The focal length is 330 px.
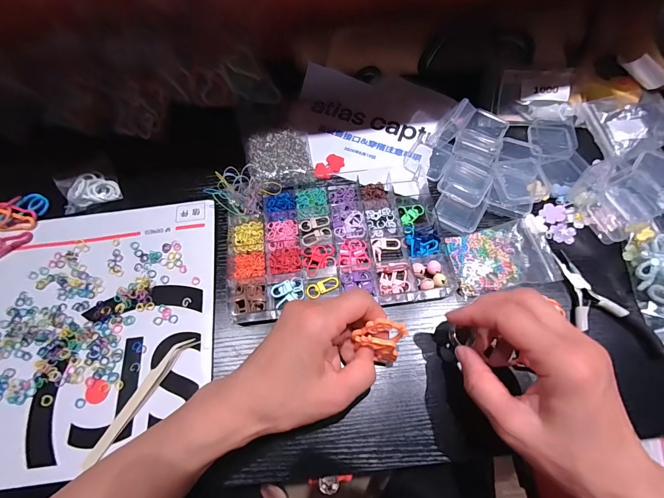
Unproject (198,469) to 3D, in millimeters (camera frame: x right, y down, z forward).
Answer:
(-87, 145, 220)

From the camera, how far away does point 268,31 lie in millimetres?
394

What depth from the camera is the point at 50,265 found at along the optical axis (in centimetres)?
33.4

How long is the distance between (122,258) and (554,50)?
53.3 cm

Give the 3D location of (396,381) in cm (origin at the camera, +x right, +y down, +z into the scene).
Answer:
(5.6, 11.5, 29.0)

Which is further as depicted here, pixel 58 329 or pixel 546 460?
pixel 58 329

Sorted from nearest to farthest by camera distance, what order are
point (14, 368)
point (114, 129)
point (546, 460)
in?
point (546, 460) < point (14, 368) < point (114, 129)

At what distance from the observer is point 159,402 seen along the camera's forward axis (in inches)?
11.33

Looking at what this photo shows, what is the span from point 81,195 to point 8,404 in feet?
0.665

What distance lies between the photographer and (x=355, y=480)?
0.894m

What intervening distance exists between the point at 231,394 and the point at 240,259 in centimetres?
13.8

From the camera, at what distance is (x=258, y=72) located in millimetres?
405

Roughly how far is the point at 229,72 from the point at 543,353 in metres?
0.413

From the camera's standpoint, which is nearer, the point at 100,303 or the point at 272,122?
the point at 100,303

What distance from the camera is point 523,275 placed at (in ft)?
1.057

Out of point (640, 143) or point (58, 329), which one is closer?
point (58, 329)

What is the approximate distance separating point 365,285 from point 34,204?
1.206 feet

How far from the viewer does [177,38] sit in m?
0.383

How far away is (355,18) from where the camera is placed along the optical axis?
1.323 feet

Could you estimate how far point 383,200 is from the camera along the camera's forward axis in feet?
1.177

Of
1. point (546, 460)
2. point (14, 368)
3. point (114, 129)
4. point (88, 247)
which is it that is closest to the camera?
point (546, 460)

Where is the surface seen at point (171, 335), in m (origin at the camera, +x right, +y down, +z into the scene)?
(-0.148, 0.079, 0.308)
